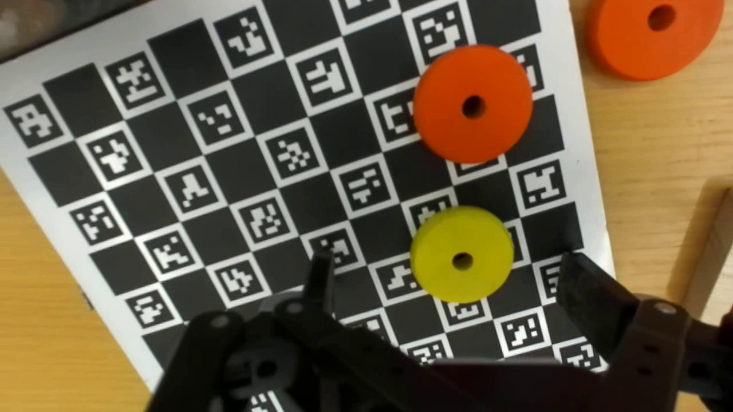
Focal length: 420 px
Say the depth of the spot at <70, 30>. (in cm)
13.5 cm
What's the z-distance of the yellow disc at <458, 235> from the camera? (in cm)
14.8 cm
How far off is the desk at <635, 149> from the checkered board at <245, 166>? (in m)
0.140 m
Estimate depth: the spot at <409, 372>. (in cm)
8.4 cm
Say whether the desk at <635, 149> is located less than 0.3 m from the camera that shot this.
yes
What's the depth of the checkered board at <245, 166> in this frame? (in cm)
15.0 cm
